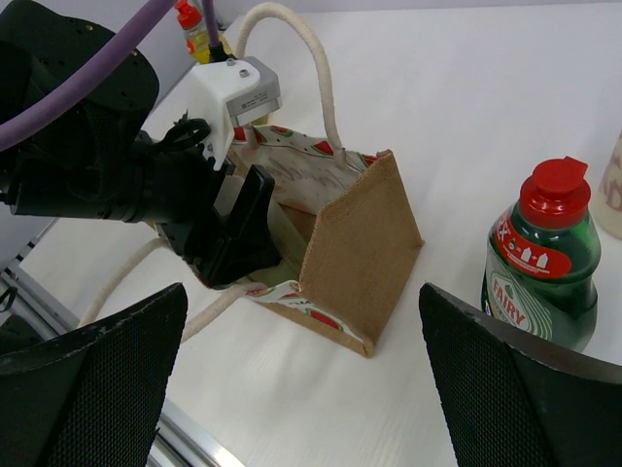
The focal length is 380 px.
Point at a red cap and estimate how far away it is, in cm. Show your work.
Position in the image: (556, 194)
Opposite edges: (554, 159), (554, 228)
Size in the image = 228 - 159 = 69 px
Physical size ≈ 3.4 cm
Distance from the camera = focal length × physical size / size in the image = 380 × 3.4 / 69 = 18.7 cm
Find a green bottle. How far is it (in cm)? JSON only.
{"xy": [542, 258], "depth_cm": 20.2}
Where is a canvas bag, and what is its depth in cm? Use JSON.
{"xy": [344, 199], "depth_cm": 28.5}
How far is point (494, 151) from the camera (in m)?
0.443
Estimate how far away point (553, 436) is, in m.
0.068
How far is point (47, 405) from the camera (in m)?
0.069
